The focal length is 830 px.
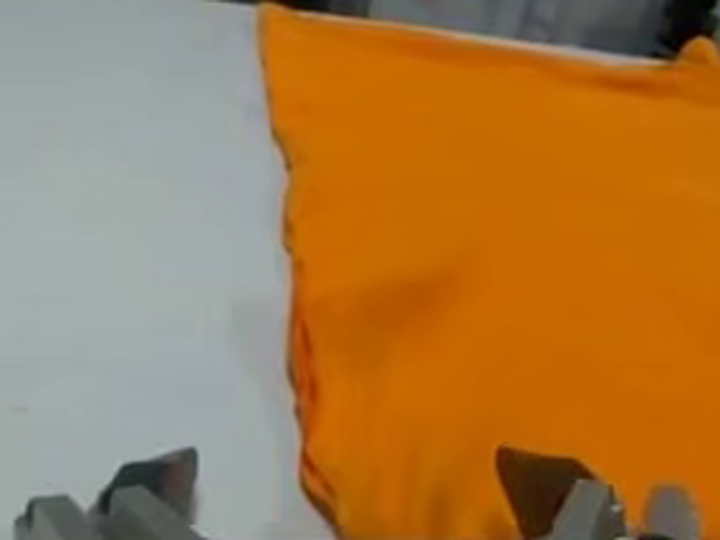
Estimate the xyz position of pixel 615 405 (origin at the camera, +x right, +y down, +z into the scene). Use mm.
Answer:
(88, 47, 292)

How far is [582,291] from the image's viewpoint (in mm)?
349

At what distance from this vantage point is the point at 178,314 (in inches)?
11.66

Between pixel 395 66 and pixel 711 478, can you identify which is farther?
pixel 395 66

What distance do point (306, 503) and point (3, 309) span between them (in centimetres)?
12.8

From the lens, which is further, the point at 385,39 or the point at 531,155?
the point at 385,39

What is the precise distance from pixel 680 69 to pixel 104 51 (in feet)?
1.351

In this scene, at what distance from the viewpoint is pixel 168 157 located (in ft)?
1.263

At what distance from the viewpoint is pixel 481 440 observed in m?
0.264

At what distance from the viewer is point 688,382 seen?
312mm

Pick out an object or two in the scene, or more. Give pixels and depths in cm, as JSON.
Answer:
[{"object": "shirt", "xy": [690, 251], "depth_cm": 39.4}]

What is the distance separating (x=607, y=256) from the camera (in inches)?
14.81

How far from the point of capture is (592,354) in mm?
315

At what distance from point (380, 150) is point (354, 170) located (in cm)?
2.8

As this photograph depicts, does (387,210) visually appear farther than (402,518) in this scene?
Yes

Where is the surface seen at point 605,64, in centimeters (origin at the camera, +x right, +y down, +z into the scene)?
(17.3, -14.6, 59.9)

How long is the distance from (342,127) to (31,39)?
0.192 m

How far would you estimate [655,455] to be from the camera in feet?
0.903
